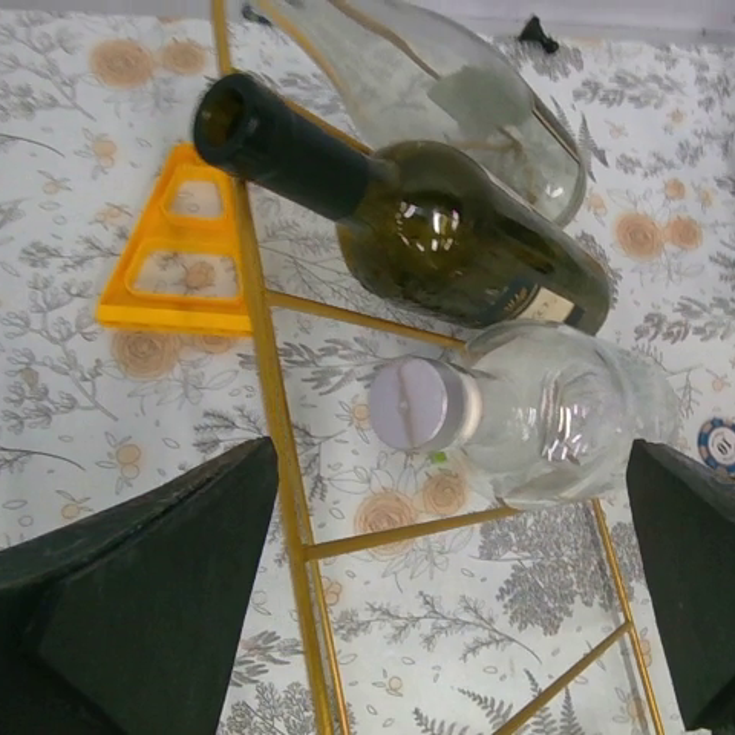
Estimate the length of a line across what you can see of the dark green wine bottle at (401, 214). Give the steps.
Real size ≈ 6.6 cm
Opposite edges: (371, 291), (430, 141)
Size in the image = √((430 - 371)² + (291 - 141)²) = 161 px
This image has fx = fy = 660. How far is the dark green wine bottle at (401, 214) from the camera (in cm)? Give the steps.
Depth = focal length · real size / size in the image = 660 · 6.6 / 161 = 27.1 cm
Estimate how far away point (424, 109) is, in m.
0.322
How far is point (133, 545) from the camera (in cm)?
8.6
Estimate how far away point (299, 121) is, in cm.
21.0
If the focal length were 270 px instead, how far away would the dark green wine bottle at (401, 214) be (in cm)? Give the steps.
Depth = focal length · real size / size in the image = 270 · 6.6 / 161 = 11.1 cm
